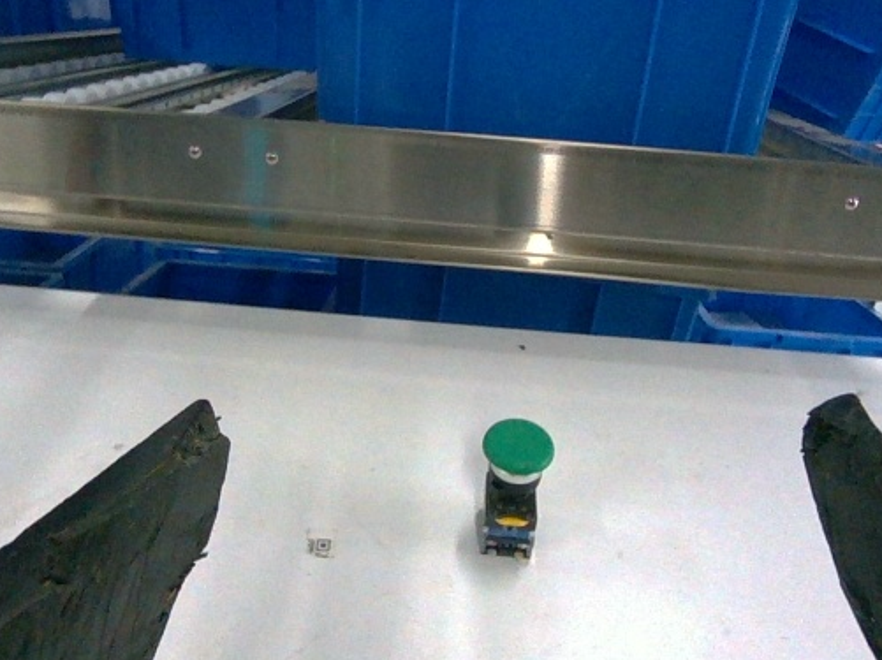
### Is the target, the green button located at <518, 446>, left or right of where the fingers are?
right

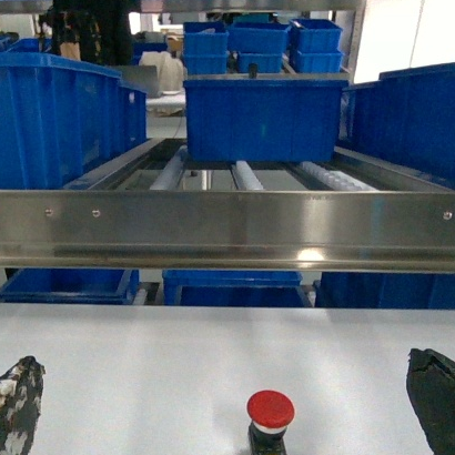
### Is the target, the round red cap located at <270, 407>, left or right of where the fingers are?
right

